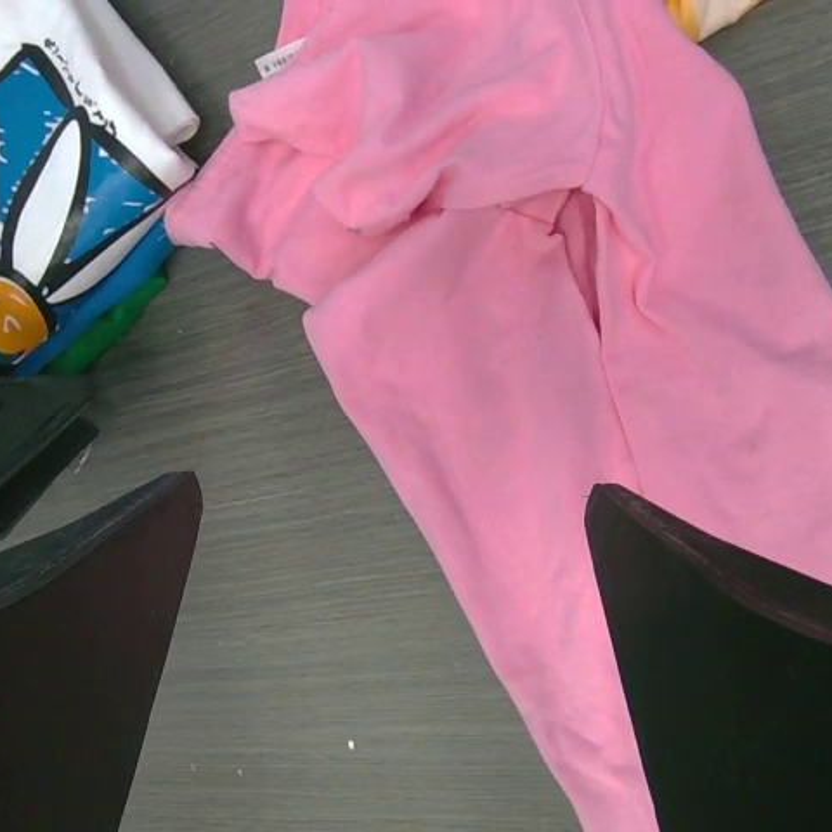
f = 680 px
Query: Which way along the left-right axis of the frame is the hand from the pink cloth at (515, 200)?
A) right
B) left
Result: B) left
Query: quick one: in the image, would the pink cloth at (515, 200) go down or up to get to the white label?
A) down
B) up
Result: B) up
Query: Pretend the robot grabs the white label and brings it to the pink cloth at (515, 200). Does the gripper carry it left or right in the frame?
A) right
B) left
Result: A) right
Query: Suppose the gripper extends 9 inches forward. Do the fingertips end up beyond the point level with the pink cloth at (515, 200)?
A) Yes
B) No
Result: A) Yes
